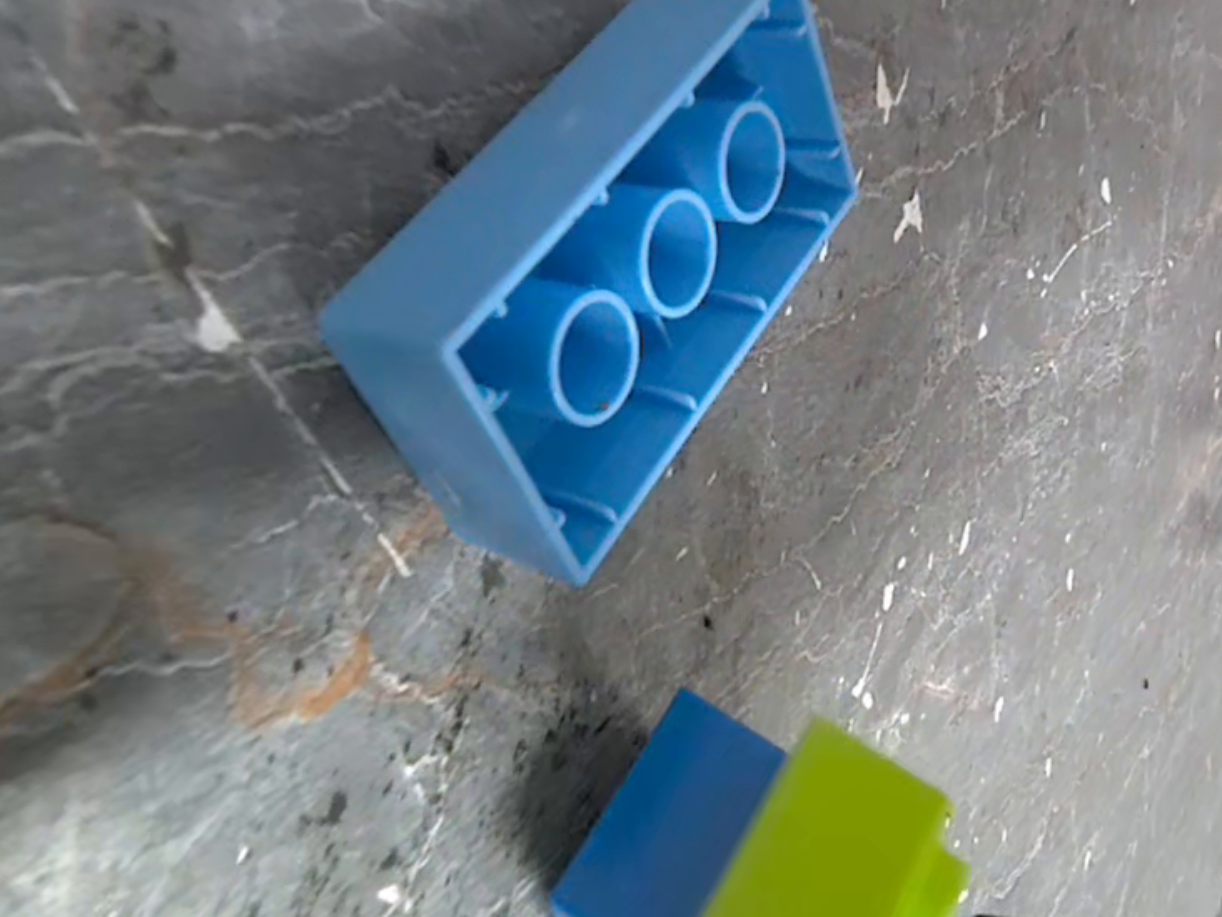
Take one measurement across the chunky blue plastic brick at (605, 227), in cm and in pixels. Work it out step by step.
Physical size ≈ 3.6 cm
Edges: (506, 128), (741, 363)
Apparent size = sqrt((741 - 506)^2 + (363 - 128)^2) = 332 px
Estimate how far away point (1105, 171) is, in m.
0.293
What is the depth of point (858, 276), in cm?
19.8
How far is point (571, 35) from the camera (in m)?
0.134
